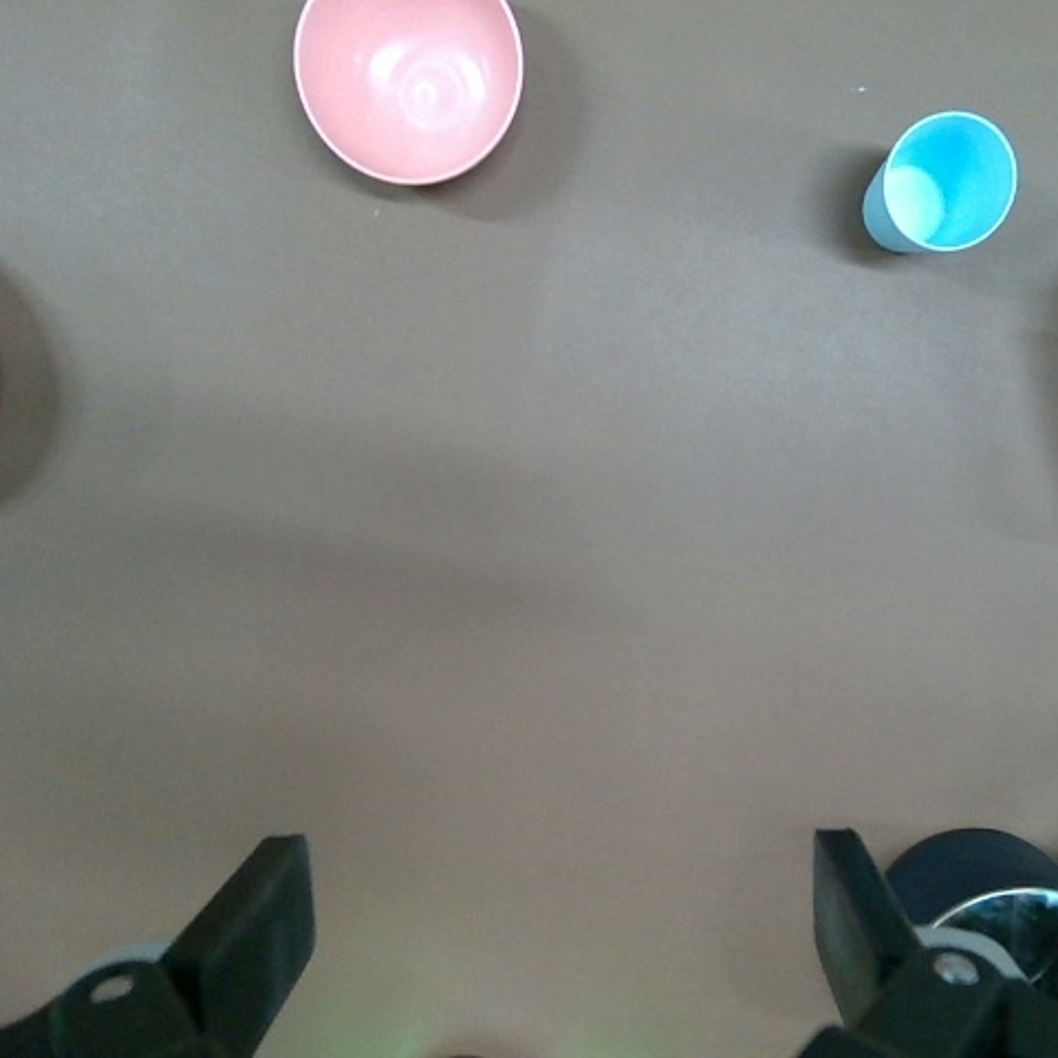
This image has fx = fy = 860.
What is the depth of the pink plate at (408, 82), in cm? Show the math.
Actual span ≈ 13.0 cm
Opposite edges: (300, 92), (519, 92)
Apparent span = 519 - 300 = 219 px
Distance from the camera = focal length × actual span / apparent span = 860 × 13.0 / 219 = 51.1 cm
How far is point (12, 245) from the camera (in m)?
0.57
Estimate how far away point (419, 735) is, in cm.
62.8
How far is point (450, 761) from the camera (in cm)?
63.1
